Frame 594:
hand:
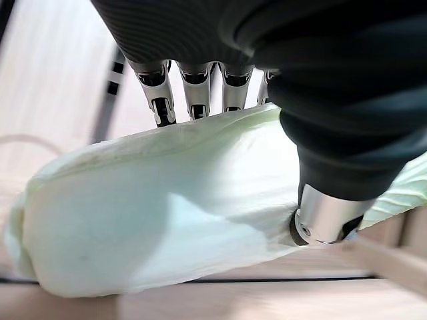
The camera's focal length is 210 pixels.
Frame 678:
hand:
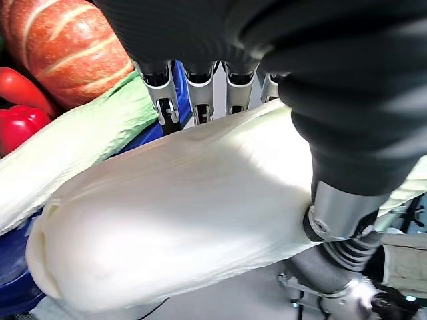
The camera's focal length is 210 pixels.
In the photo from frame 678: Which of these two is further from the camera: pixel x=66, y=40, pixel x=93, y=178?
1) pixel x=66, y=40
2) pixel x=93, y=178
1
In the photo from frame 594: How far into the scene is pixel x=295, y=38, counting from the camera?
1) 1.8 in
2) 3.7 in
1
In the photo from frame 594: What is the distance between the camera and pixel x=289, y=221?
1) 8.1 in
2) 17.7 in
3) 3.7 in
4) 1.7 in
3
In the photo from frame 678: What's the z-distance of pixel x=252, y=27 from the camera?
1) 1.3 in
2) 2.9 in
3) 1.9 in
3
